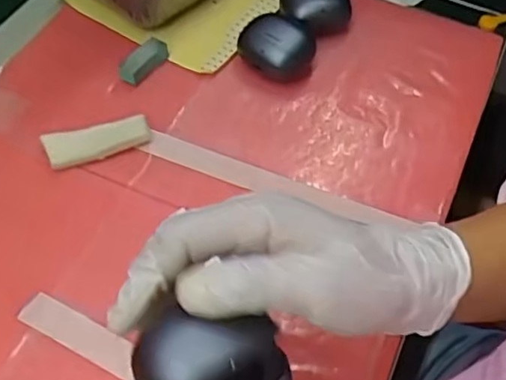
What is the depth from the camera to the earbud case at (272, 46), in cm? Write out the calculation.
Edges: (240, 33), (310, 68)
Physical size across the line of sight ≈ 5.9 cm
Size in the image = √((310 − 240)² + (68 − 33)²) = 78 px
Focal length ≈ 600 px
Depth = focal length × physical size ÷ size in the image = 600 × 5.9 ÷ 78 = 45.4 cm
